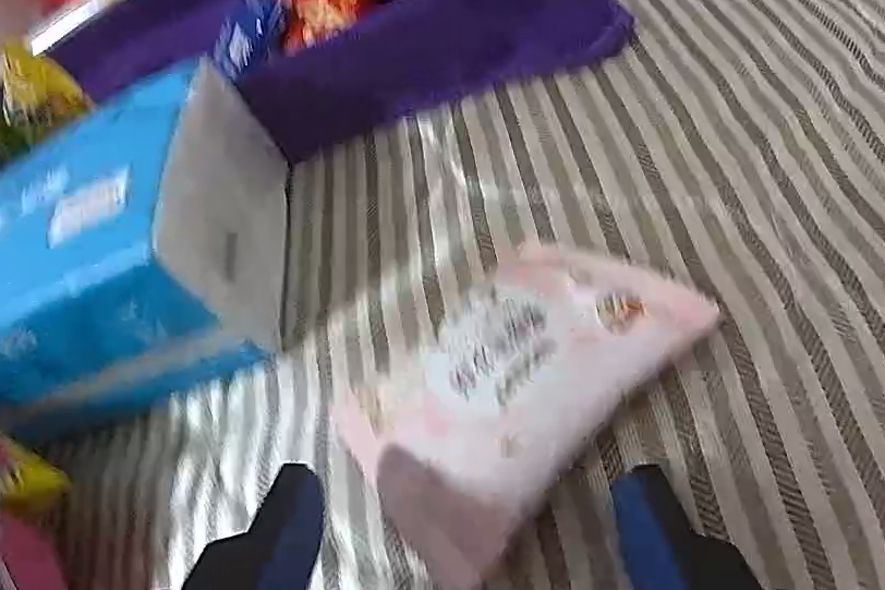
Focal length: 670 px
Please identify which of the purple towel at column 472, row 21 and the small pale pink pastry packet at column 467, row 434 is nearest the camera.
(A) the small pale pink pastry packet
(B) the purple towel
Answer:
(A)
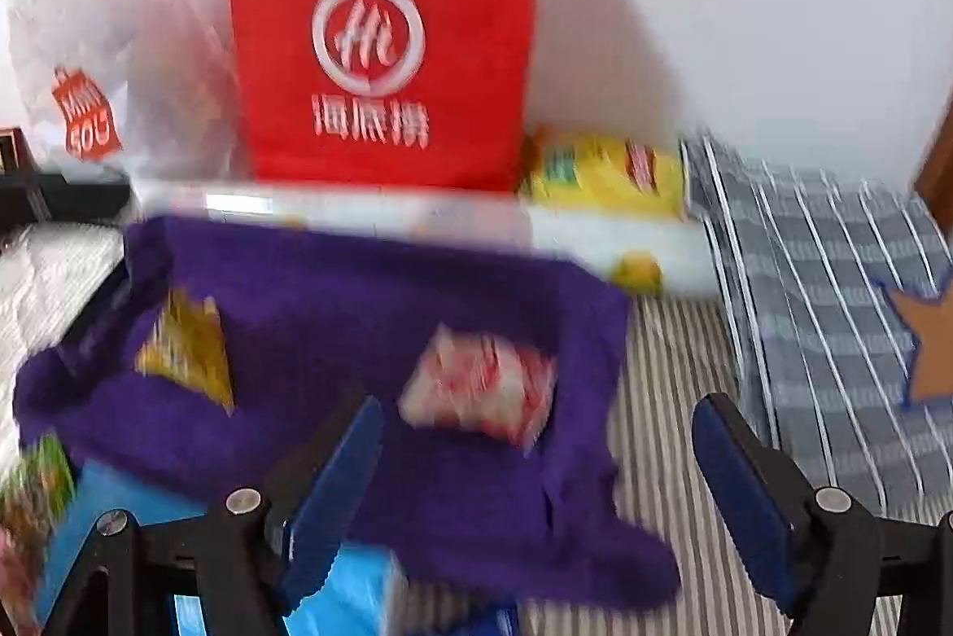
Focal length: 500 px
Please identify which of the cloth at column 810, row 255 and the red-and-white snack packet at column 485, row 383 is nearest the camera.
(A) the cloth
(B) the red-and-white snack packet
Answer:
(B)
